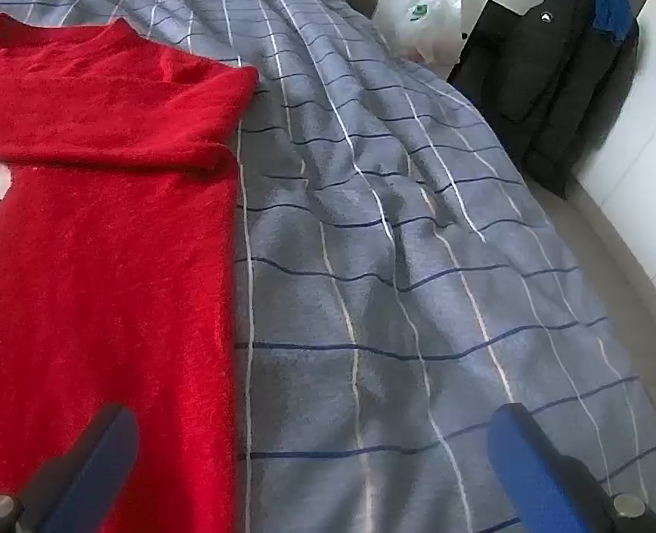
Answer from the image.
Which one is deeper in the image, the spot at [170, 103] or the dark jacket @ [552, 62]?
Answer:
The dark jacket @ [552, 62]
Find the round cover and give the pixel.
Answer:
I can't answer that: there isn't a round cover in the photo.
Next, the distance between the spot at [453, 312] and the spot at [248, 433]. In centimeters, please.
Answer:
14.7 cm
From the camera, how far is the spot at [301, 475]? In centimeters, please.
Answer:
16.9 cm
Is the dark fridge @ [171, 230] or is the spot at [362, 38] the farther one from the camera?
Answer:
I don't see any dark fridge in this image.
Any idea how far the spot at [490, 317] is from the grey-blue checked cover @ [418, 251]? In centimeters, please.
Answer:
6.4 cm
